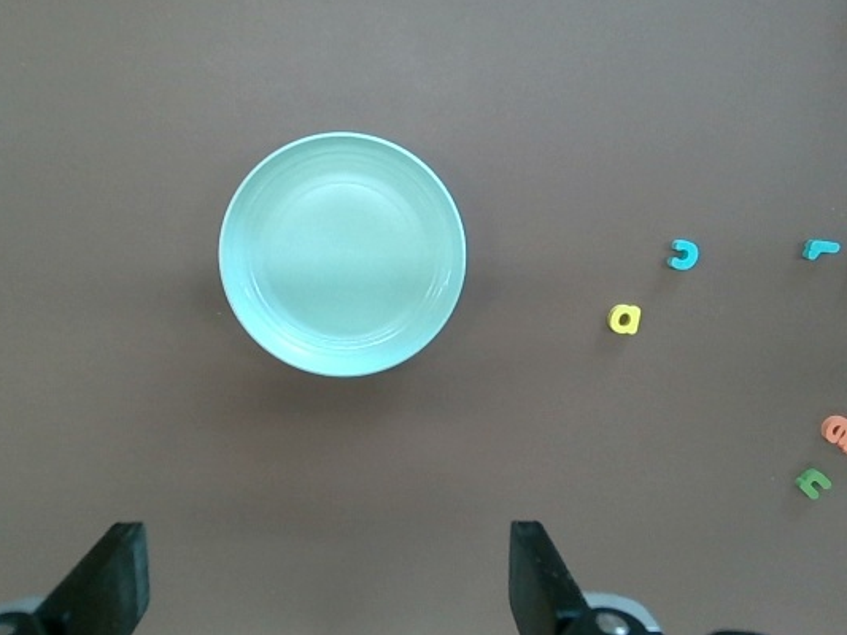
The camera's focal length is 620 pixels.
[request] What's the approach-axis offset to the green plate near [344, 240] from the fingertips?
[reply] 35.2 centimetres along the approach axis.
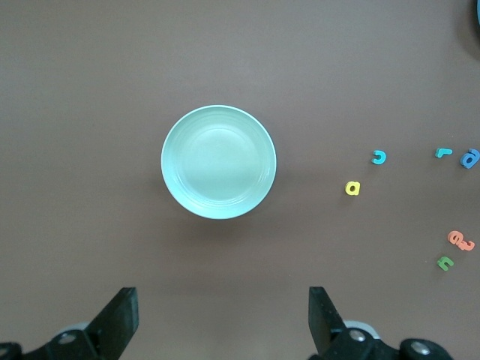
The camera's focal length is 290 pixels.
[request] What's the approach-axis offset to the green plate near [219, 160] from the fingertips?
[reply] 35.9 centimetres along the approach axis.
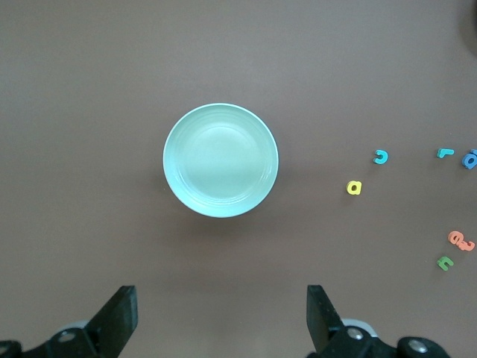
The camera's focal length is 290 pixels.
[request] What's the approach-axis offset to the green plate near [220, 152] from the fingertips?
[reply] 35.3 centimetres along the approach axis.
